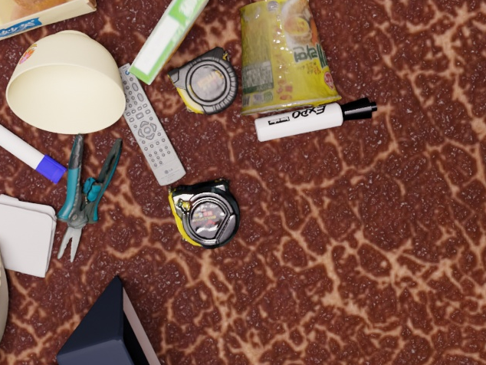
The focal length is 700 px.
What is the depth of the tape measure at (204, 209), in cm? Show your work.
Opposite edges: (171, 213), (240, 213)
Actual size across the view ≈ 7.3 cm
Size in pixels = 240 − 171 = 69 px
Depth = focal length × actual size ÷ size in pixels = 700 × 7.3 ÷ 69 = 74.1 cm
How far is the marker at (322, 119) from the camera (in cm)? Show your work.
Opposite edges: (255, 130), (376, 105)
Actual size across the view ≈ 13.0 cm
Size in pixels = √((376 − 255)² + (130 − 105)²) = 124 px
Depth = focal length × actual size ÷ size in pixels = 700 × 13.0 ÷ 124 = 73.4 cm
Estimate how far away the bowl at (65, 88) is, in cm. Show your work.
Opposite edges: (5, 93), (124, 93)
Actual size across the view ≈ 12.2 cm
Size in pixels = 124 − 5 = 119 px
Depth = focal length × actual size ÷ size in pixels = 700 × 12.2 ÷ 119 = 71.8 cm
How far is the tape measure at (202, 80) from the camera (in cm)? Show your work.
Opposite edges: (181, 99), (235, 71)
Actual size across the view ≈ 6.3 cm
Size in pixels = √((235 − 181)² + (99 − 71)²) = 61 px
Depth = focal length × actual size ÷ size in pixels = 700 × 6.3 ÷ 61 = 72.3 cm
